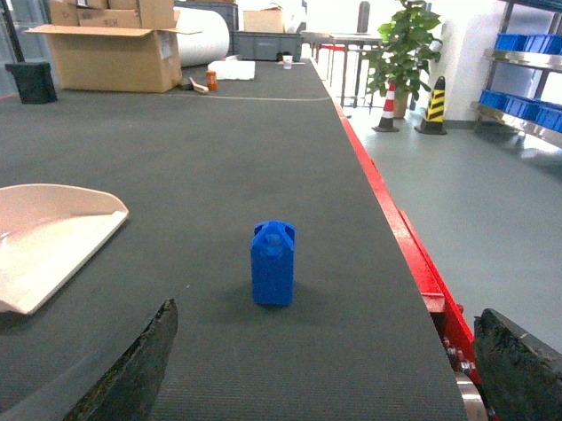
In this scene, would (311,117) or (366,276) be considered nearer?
(366,276)

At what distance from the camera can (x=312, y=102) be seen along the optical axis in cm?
142.5

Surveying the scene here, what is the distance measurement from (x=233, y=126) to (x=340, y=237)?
66.8 cm

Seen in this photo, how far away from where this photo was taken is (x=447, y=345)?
1.260 feet

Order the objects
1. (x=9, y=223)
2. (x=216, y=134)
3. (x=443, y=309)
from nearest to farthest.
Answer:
(x=443, y=309) < (x=9, y=223) < (x=216, y=134)

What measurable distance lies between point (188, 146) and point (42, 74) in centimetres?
77.2

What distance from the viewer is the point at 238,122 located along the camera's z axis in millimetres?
1117

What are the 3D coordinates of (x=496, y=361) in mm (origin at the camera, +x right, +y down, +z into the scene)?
(54, 38, 85)

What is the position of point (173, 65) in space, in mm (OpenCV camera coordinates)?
(-484, -660, 1615)

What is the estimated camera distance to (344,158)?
0.86 m

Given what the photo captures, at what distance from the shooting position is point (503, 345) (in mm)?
83

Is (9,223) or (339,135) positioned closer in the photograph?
(9,223)

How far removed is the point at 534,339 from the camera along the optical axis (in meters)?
0.08

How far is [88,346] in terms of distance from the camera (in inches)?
13.77

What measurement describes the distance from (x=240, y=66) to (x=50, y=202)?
1.57 metres

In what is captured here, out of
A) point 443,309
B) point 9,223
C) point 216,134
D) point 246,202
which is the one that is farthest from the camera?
point 216,134

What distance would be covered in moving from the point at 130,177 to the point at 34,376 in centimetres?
47.2

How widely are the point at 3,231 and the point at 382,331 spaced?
0.53 meters

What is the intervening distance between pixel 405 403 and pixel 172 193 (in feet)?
1.72

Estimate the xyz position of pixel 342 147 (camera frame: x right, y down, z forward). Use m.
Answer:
(0.163, -0.167, 0.933)

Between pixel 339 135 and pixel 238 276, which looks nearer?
pixel 238 276

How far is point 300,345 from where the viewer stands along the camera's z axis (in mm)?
354

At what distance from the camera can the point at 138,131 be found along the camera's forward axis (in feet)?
3.33
